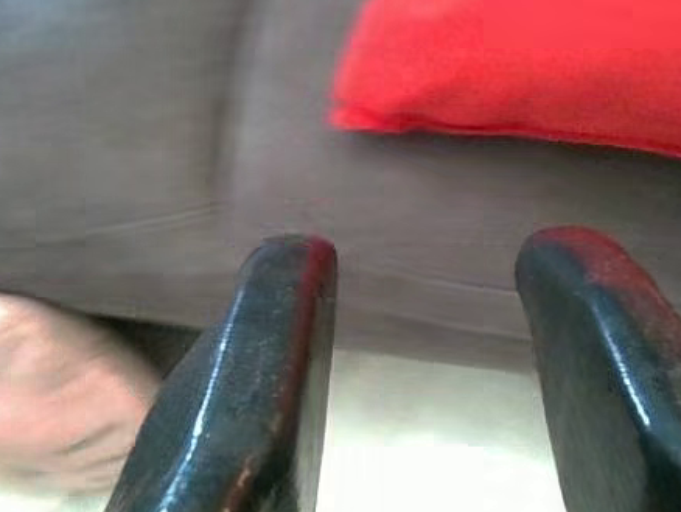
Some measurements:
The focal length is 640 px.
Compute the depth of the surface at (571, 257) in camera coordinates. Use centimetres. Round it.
Its depth is about 8 cm.
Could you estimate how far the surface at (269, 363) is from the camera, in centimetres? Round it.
The camera is 6 cm from the surface at (269, 363).
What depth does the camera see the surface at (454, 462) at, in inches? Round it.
I'd say 27 in.
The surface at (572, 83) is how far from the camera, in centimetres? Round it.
26 cm or so.
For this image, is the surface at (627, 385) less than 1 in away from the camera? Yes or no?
No.
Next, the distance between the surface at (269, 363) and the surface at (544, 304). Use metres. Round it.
Straight line: 0.04 m.
